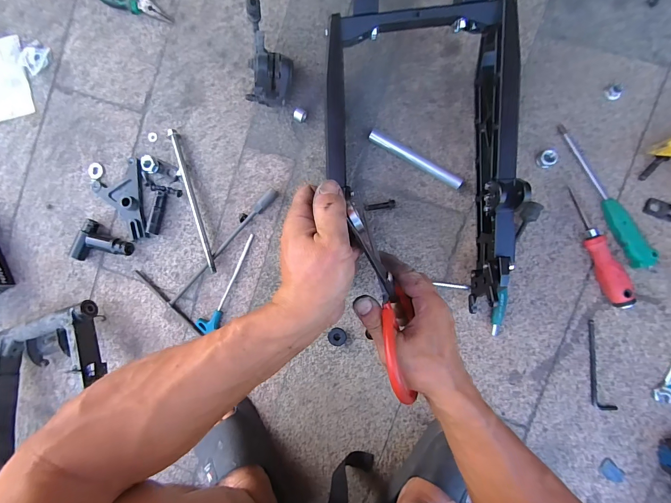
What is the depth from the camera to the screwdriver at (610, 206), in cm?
49.4
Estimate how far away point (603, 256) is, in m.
0.480
